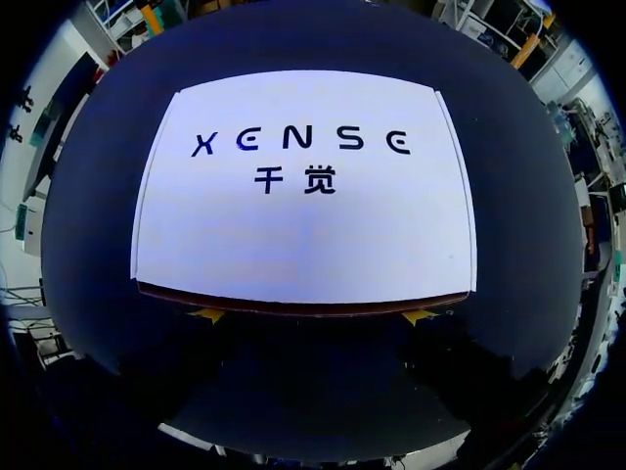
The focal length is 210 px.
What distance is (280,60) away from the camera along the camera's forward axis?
6.16 inches

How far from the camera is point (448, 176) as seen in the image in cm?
9.2

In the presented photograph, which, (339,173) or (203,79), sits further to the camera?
(203,79)

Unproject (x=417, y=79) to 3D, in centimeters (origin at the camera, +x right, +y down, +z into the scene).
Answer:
(10.6, -15.6, 15.3)

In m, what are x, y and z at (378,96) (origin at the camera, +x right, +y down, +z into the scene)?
(0.037, -0.078, 0.098)

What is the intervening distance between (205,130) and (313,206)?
73 mm

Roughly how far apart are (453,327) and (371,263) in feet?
0.149

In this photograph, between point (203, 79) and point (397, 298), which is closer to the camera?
point (397, 298)

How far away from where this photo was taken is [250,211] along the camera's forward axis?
0.086 meters

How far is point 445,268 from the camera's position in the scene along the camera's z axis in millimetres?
84

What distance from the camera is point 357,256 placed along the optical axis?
0.274ft

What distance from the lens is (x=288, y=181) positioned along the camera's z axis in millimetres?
88

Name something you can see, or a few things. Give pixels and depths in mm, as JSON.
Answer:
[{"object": "white box", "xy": [303, 215], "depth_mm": 86}]

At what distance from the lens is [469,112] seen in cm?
14.8

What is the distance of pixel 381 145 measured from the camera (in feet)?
0.304

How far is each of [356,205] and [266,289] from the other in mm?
52

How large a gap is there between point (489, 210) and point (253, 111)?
0.630ft

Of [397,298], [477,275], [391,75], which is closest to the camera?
[397,298]
